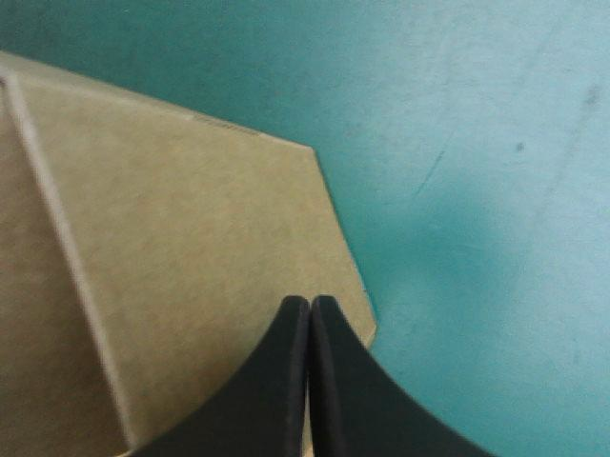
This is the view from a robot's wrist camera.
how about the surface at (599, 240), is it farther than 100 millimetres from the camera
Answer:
Yes
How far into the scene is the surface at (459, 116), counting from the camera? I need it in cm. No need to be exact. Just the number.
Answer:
24
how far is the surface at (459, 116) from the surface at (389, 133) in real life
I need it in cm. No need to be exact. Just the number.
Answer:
4
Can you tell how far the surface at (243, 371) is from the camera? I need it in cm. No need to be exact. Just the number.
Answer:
8
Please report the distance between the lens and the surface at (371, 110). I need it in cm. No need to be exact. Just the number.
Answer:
25
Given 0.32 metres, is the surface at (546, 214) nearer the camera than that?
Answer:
Yes
